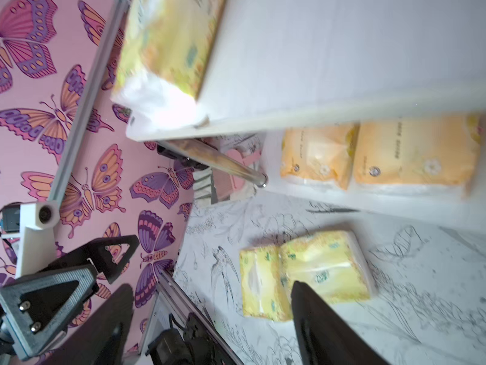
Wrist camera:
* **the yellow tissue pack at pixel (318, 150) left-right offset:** right 6.3 inches
